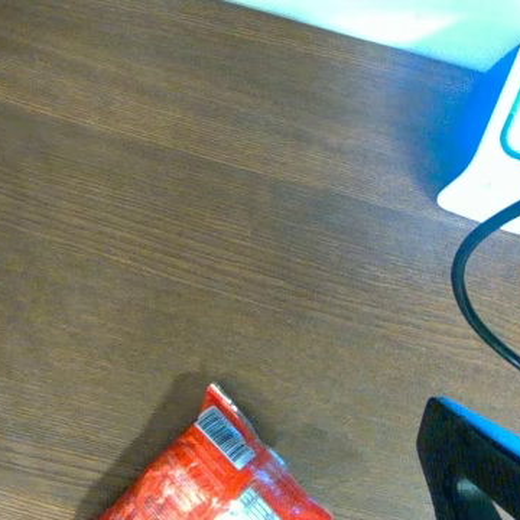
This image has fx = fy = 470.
In the wrist camera's image, what's the vertical gap between the red bag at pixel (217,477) and the gripper's pointing direction?
=> down 182 millimeters
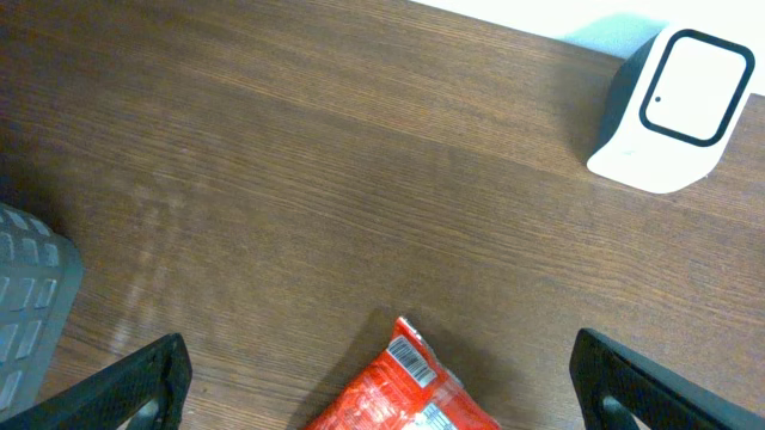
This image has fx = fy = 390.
In the wrist camera's image, what's the vertical gap between the red bag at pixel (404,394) and the gripper's pointing direction?
=> down 182 millimeters
